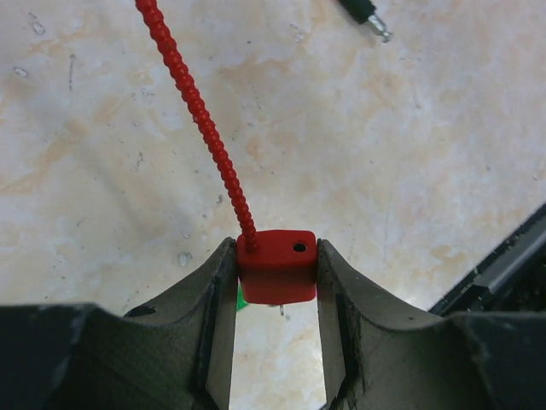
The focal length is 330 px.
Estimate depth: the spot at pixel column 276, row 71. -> 0.229 meters.
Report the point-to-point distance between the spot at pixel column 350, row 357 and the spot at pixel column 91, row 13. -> Around 0.208 meters.
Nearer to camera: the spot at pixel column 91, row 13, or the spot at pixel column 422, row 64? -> The spot at pixel column 91, row 13 is in front.
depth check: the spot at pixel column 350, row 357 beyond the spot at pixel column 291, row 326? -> no
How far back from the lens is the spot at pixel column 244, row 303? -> Depth: 0.221 meters.
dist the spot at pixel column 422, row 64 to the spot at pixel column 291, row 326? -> Roughly 0.248 meters.
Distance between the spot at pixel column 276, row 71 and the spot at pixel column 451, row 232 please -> About 0.228 meters.
